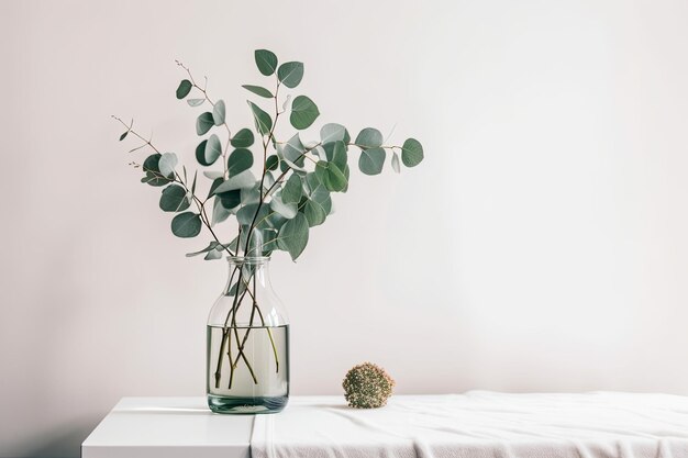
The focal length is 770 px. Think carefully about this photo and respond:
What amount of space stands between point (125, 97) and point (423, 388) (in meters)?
0.88

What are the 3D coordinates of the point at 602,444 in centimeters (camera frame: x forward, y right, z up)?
(110, 37, -31)

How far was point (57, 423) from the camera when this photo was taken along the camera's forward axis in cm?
157

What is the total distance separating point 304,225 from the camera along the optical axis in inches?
52.7

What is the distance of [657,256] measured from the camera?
1713 millimetres

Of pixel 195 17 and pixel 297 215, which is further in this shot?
pixel 195 17

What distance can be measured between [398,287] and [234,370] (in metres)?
0.46

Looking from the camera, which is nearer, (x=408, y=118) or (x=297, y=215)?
(x=297, y=215)

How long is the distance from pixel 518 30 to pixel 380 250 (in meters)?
0.58

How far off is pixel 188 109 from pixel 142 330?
1.54ft

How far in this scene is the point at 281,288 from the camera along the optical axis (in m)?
1.62

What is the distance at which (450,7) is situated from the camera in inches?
66.7

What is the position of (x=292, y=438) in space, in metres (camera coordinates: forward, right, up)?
(1.13, -0.07, -0.31)

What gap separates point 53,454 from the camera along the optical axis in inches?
61.4

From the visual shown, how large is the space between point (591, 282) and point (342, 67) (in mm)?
719

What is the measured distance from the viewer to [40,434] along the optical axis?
156cm

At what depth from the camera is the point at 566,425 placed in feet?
3.93

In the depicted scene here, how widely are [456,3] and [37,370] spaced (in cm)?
117

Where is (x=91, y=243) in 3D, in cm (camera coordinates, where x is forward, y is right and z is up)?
(159, -52, -3)

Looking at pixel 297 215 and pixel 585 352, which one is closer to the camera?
pixel 297 215

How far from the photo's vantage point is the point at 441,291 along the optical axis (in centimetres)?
166
